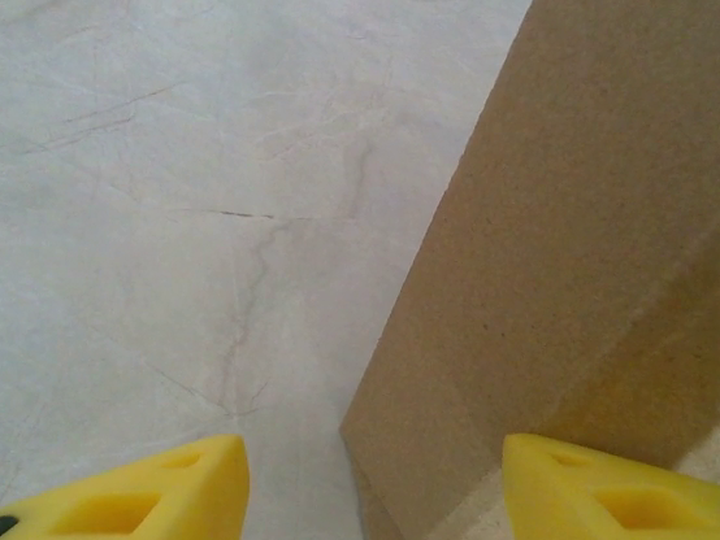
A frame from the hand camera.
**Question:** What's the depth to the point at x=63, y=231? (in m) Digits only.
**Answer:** 0.155

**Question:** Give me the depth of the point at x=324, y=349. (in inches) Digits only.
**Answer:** 6.5

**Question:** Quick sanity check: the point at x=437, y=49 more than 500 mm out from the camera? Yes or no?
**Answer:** no

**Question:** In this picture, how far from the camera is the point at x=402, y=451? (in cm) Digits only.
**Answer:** 12.2

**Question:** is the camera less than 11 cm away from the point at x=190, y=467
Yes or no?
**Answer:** yes

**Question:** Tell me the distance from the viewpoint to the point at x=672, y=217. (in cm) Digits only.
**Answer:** 6.1

